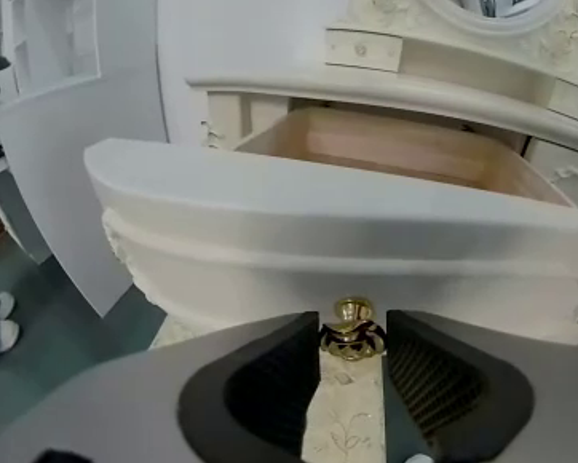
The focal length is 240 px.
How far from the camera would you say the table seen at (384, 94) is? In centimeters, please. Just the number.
21.7
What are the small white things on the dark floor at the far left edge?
They look like white shoes.
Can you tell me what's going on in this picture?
A gripper with dark fingers is at the knob of an open drawer in an ornate cream-white piece of furniture with a round-framed mirror above it.
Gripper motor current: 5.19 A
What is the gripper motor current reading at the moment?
The gripper motor current is 5.19 A.
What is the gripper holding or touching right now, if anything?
It appears to be gripping a shiny gold-coloured knob.
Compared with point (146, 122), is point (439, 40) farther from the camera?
No
